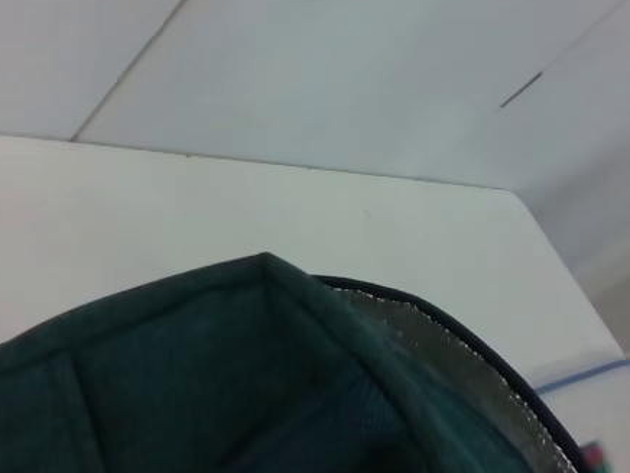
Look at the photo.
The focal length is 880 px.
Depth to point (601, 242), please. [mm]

1304 millimetres

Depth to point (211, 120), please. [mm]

568 millimetres

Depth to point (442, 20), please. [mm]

580 millimetres

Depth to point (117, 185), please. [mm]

527 millimetres

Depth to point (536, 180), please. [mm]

963 millimetres

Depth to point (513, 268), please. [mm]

870 millimetres

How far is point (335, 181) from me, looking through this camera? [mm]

718 millimetres

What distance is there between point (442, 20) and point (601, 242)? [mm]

812 millimetres

